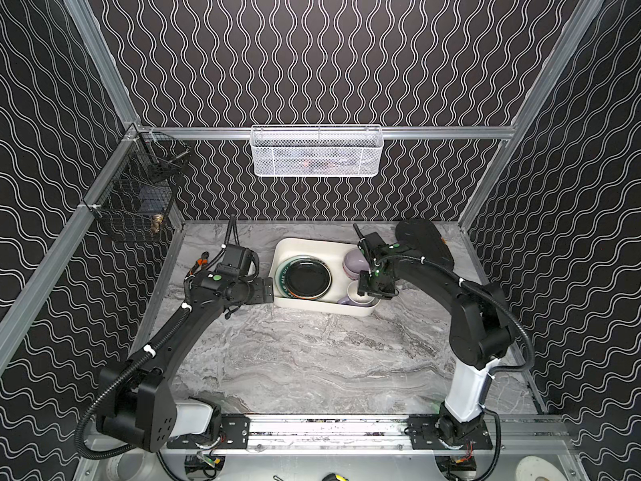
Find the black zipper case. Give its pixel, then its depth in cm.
(429, 234), 111.0 cm
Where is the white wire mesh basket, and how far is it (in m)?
(353, 154), 0.963 m
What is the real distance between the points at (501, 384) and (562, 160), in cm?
62.6
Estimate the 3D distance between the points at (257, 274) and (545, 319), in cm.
79.6
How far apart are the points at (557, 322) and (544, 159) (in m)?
0.449
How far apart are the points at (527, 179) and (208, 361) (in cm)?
110.2
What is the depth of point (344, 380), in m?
0.845
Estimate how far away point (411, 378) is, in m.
0.847
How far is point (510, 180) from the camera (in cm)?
99.4
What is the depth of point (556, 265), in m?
0.796
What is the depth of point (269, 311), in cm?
97.5
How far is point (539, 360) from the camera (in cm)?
86.6
